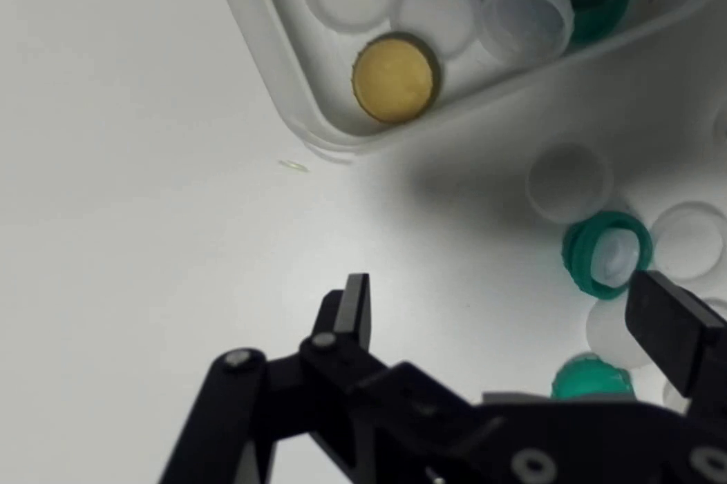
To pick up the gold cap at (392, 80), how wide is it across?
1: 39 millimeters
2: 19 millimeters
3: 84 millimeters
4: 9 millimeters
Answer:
1: 39 millimeters
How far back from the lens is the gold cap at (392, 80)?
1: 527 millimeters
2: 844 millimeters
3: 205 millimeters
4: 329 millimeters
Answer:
3: 205 millimeters
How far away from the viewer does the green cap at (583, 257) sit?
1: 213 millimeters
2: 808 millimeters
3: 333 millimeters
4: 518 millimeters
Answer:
1: 213 millimeters
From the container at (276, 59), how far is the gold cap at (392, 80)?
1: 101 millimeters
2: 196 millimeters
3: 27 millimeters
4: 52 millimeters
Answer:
4: 52 millimeters
